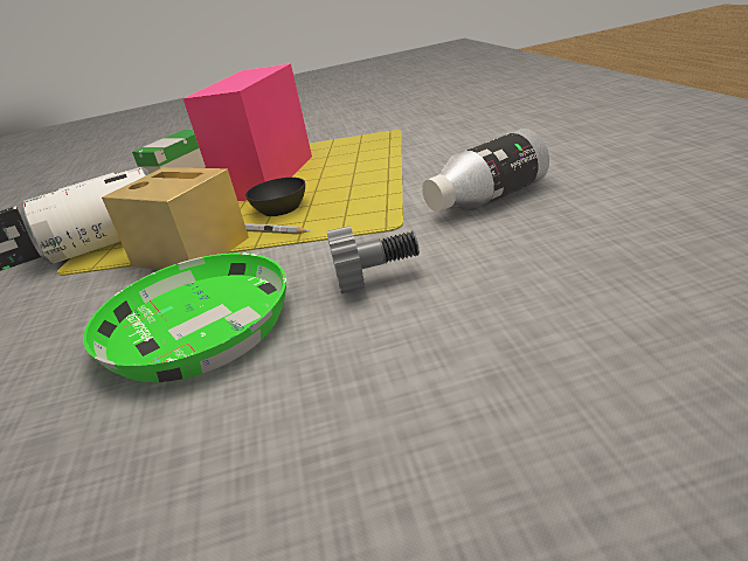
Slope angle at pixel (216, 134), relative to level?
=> ~90°.
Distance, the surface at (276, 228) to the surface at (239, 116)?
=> ~13.9 centimeters.
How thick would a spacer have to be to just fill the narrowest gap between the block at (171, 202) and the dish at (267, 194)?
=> ~3.5 centimeters.
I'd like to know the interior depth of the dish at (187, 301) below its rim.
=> ~1.6 centimeters.
